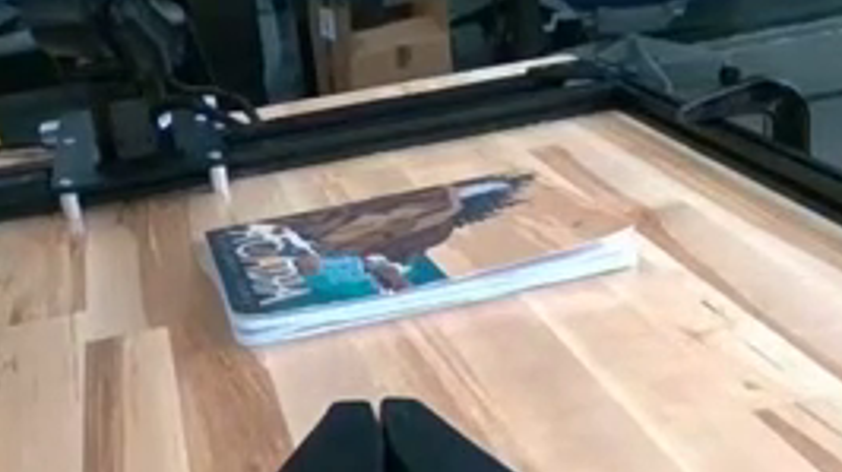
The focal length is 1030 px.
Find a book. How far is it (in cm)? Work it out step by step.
Position in the image: (428, 248)
Edges: (222, 290), (607, 212)
Apparent span = √((607 − 222)² + (290 − 212)²) = 393 px
True span ≈ 22.8 cm
Distance = focal length × true span ÷ apparent span = 1030 × 22.8 ÷ 393 = 59.8 cm
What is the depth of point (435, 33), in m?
3.023
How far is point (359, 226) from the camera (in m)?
0.612
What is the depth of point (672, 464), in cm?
38.2
